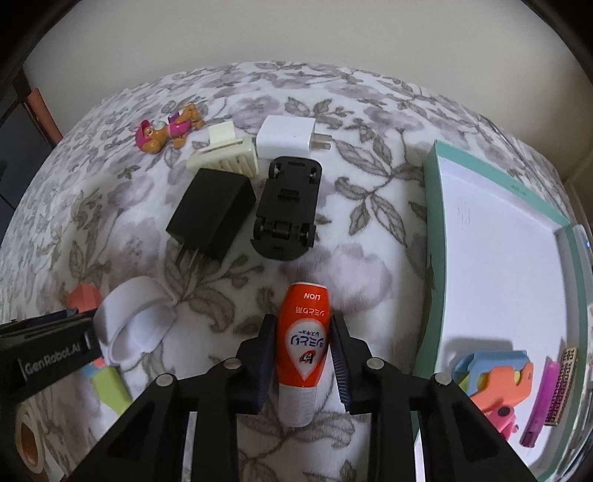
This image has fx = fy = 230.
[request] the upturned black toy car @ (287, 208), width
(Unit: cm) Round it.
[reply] I'd say 3 cm.
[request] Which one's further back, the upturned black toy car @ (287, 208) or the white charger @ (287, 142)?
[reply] Farther: the white charger
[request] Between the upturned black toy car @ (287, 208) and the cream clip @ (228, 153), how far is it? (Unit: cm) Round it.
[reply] Around 6 cm.
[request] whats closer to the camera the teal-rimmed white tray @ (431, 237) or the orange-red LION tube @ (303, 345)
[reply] The orange-red LION tube is closer.
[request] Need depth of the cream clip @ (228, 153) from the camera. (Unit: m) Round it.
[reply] 0.14 m from the camera.
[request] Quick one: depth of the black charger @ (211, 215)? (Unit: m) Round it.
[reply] It's 0.12 m away.
